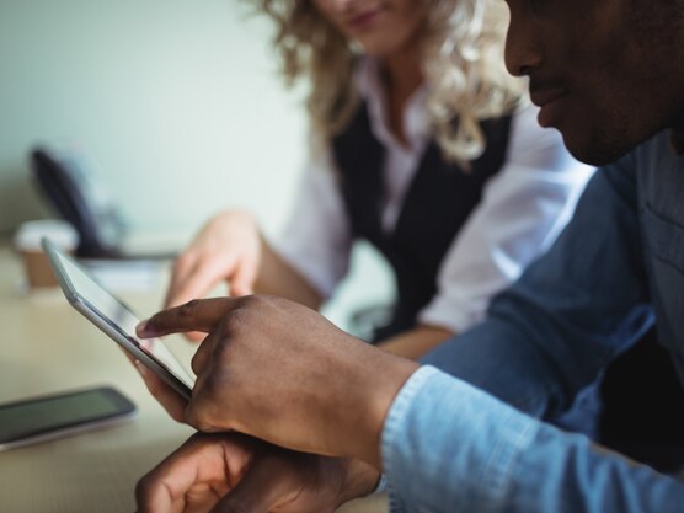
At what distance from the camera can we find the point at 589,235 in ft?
2.72

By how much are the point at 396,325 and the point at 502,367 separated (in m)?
0.53

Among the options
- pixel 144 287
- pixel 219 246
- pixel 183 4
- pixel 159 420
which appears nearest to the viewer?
pixel 159 420

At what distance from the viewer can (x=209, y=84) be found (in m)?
1.75

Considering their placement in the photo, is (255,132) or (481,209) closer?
(481,209)

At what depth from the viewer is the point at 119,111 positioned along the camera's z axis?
1.69 m

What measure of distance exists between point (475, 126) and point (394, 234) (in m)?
0.23

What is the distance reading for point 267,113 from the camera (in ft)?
6.01

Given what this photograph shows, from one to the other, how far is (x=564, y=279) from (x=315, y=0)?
24.3 inches

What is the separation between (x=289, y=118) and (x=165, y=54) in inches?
13.6

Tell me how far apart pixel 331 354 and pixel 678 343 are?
0.40m

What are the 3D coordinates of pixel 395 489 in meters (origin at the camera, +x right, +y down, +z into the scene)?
(0.03, 0.15, 0.47)

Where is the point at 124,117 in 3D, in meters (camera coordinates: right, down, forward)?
(-0.51, -0.32, 1.70)

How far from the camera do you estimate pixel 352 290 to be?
2.03 metres

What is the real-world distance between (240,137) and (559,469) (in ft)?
4.91

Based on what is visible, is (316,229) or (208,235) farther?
(316,229)

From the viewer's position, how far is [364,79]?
4.13 ft

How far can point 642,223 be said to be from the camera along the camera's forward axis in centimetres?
76

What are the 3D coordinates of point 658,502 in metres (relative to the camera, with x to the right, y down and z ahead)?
(0.18, 0.14, 0.42)

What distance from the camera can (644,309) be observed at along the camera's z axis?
0.84 meters

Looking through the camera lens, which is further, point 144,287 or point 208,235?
point 144,287

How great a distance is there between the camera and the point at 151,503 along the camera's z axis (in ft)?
1.59

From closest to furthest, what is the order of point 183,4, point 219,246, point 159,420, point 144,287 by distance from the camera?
point 159,420, point 219,246, point 144,287, point 183,4
